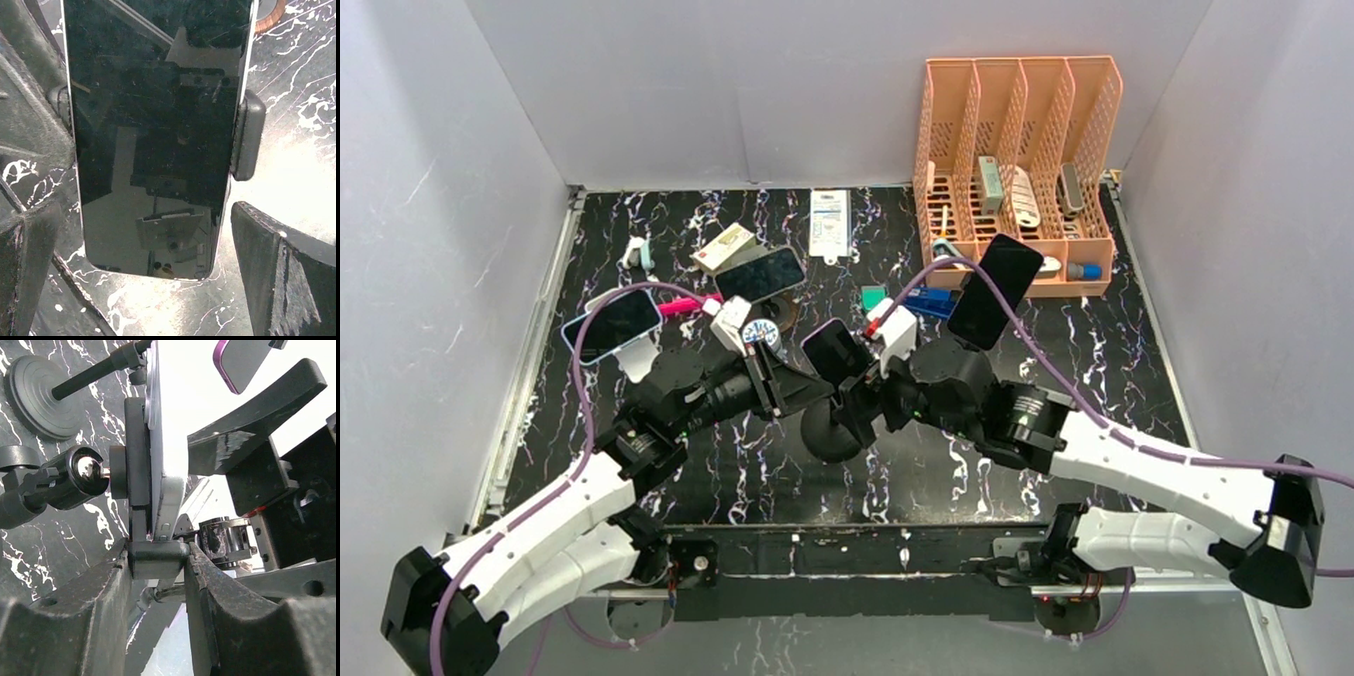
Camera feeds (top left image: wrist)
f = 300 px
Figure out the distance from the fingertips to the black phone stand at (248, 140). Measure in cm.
~6.0 cm
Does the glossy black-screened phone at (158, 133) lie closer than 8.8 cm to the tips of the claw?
yes
